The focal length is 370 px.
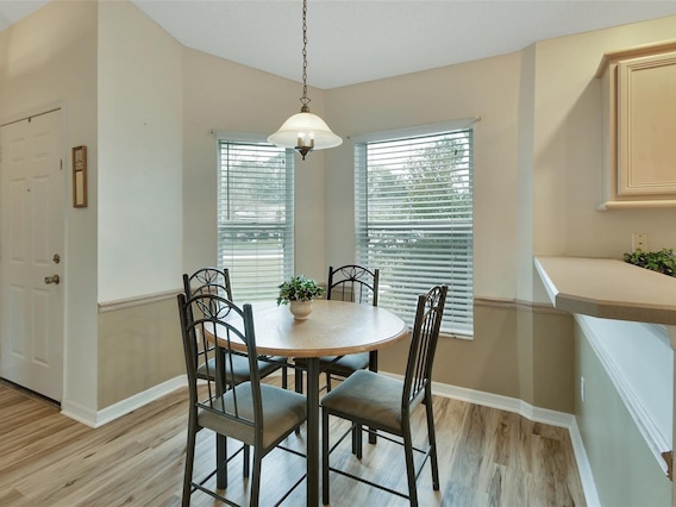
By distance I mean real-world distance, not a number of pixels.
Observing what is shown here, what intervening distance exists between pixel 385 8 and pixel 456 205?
145 cm

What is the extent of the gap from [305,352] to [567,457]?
177 centimetres

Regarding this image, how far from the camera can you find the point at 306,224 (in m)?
3.38

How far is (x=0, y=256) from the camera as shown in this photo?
297 cm

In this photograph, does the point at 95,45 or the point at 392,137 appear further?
the point at 392,137

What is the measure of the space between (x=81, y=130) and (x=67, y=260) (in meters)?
0.89

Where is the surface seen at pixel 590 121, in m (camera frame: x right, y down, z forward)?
(1.63, -0.85, 2.45)

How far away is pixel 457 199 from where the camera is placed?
293cm

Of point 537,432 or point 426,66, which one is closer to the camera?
point 537,432

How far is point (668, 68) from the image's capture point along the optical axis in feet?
6.42

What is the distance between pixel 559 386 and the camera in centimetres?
257

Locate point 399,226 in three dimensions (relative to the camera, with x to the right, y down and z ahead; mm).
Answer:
(515, -227, 3154)

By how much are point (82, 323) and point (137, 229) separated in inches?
28.6

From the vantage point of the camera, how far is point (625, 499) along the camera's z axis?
1.30 meters

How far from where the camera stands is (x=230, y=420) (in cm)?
153

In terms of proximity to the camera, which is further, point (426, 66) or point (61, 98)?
point (426, 66)

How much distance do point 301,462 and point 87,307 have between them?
1.72 metres

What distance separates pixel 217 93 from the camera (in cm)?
304

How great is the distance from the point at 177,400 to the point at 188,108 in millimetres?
2275

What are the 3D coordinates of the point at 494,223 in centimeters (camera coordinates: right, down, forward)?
(117, -23, 281)

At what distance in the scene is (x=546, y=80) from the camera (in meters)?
2.55
